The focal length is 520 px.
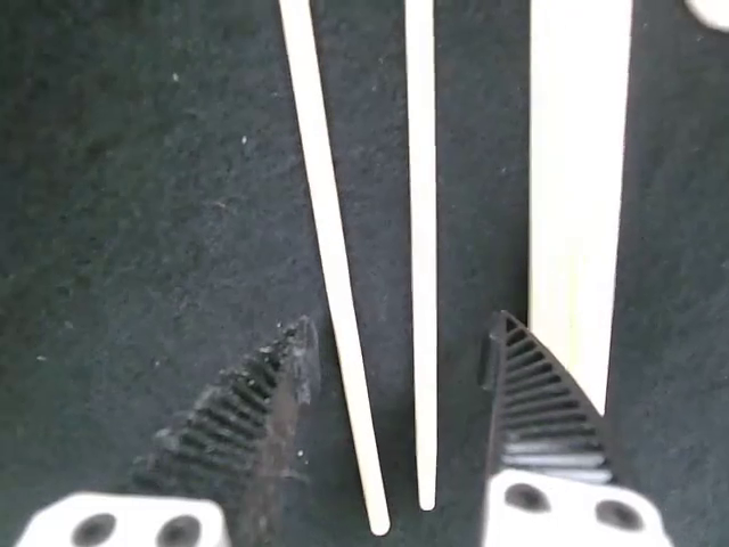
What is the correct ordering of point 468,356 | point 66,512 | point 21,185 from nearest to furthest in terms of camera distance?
point 66,512 < point 21,185 < point 468,356

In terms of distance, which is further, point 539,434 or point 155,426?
point 155,426

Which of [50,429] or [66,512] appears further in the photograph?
[50,429]

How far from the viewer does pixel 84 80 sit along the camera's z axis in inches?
4.45

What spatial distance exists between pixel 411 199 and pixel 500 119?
1.17 inches

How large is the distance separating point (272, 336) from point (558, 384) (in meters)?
0.071

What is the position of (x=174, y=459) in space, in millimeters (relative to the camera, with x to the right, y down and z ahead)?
(-30, 32, 85)

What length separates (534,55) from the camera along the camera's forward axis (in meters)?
0.127

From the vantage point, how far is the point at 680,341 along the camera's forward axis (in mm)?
157

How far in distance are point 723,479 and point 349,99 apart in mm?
176

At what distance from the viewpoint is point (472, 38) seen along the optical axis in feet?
0.406

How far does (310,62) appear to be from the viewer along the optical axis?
11.9 centimetres

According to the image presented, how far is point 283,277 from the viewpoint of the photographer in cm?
13.2

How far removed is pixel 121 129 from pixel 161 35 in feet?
0.073

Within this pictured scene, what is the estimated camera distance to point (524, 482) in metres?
0.077

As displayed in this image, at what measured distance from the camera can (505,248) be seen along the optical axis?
0.458 feet

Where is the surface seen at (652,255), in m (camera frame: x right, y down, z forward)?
(0.083, -0.003, 0.147)
